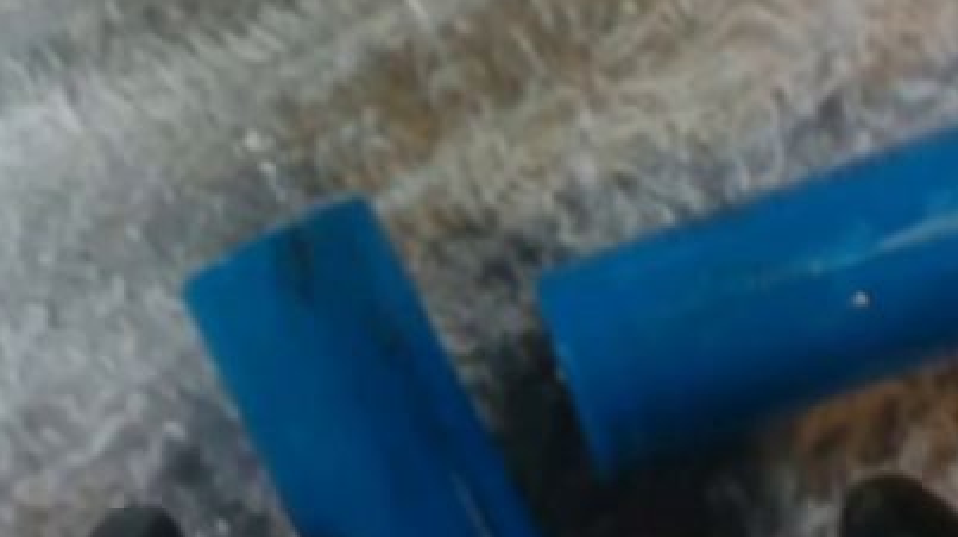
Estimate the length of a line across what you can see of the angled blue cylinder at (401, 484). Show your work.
Physical size ≈ 1.8 cm
Opposite edges: (300, 535), (492, 439)
Apparent size = √((492 - 300)² + (535 - 439)²) = 215 px
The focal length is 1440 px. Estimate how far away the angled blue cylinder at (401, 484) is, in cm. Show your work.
Depth = focal length · physical size / apparent size = 1440 · 1.8 / 215 = 12.1 cm
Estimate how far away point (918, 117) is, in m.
0.13
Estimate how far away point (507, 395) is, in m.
0.13
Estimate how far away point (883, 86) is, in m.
0.13
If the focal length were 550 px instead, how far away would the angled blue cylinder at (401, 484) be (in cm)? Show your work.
Depth = focal length · physical size / apparent size = 550 · 1.8 / 215 = 4.6 cm
